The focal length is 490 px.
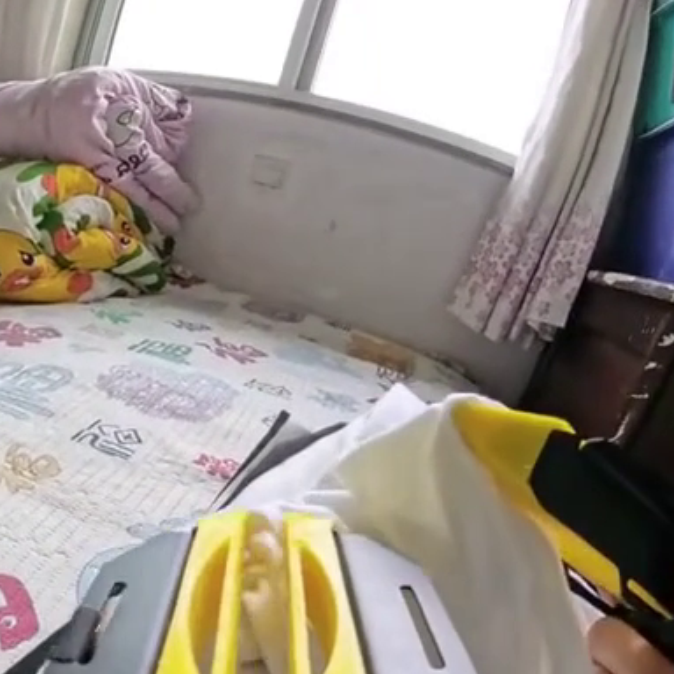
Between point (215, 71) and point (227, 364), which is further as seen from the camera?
point (215, 71)

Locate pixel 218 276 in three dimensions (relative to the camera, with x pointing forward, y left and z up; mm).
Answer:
(2000, 466, 257)

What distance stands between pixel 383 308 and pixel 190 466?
1343 millimetres

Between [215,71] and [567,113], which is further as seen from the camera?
[215,71]

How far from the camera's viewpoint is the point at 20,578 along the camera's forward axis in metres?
0.366

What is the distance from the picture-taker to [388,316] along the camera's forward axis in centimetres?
191.8

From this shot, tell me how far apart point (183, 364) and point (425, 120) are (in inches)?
59.20

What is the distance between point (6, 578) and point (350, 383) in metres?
0.997

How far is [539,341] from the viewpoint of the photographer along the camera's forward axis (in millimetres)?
1725

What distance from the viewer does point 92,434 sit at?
2.175ft

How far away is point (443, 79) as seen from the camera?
196.2 centimetres

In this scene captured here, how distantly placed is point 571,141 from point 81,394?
5.159ft

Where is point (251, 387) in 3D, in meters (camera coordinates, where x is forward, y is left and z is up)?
(1.046, 0.180, -0.103)

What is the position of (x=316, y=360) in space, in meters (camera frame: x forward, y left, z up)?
(1.407, 0.056, -0.065)

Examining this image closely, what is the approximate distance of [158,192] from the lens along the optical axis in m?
1.727

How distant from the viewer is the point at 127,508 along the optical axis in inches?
20.69

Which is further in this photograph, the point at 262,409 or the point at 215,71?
the point at 215,71

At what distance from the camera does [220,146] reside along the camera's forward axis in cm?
193.0

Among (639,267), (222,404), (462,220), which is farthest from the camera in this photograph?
(462,220)

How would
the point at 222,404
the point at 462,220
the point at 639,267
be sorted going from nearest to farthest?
the point at 222,404, the point at 639,267, the point at 462,220

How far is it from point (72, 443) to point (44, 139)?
1145 mm

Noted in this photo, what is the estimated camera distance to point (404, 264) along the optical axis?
188.9cm

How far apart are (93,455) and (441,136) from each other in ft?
5.589
